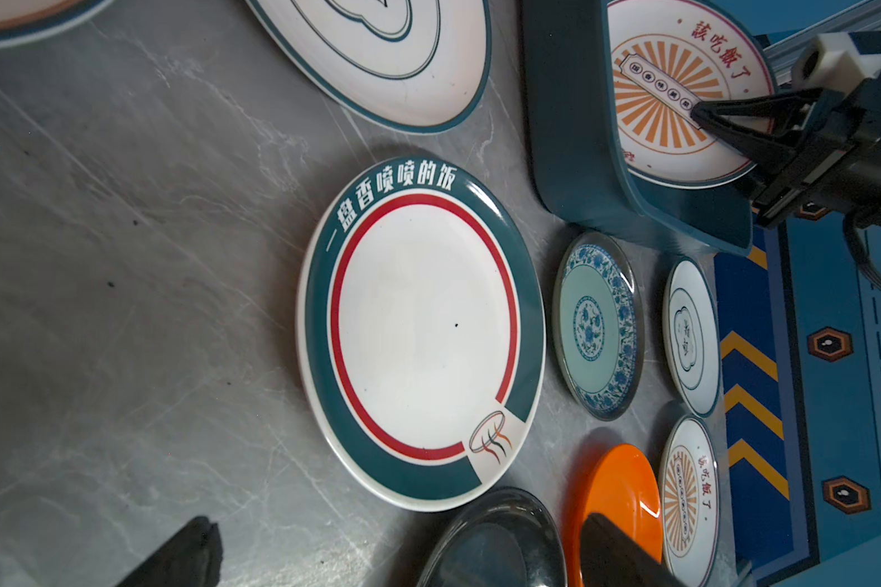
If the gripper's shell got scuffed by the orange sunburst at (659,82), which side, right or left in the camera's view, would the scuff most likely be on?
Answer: right
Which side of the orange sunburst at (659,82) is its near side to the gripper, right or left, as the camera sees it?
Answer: left
